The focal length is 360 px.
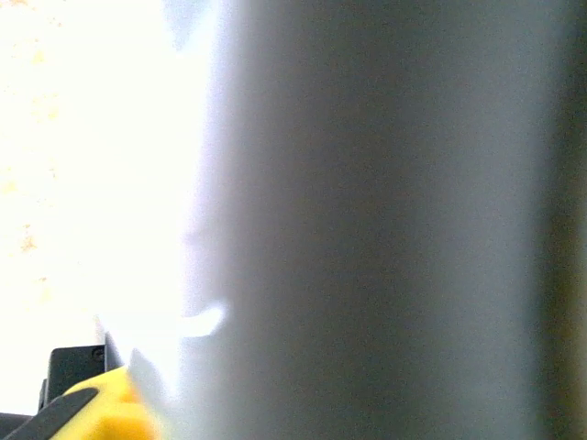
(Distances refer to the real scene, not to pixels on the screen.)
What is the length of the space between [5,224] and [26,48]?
0.949 ft

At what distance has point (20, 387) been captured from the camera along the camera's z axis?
0.548m

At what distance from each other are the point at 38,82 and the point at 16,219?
228 mm

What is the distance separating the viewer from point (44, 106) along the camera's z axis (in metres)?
0.590

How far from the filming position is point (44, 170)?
587mm

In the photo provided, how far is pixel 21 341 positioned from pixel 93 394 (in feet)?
2.158

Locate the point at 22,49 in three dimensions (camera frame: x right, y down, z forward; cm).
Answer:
(-44.8, -27.3, 58.0)

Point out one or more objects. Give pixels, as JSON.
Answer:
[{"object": "blurred mug wall", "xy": [385, 220]}]

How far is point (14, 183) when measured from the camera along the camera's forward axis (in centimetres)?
56.7

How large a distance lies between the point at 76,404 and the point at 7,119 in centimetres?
68.9

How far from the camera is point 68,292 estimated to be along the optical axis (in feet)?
1.951

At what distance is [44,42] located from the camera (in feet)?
1.950

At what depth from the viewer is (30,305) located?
56.9 cm

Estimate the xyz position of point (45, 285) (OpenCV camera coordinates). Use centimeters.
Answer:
(-41.2, 11.2, 58.0)

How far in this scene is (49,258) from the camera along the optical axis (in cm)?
58.5
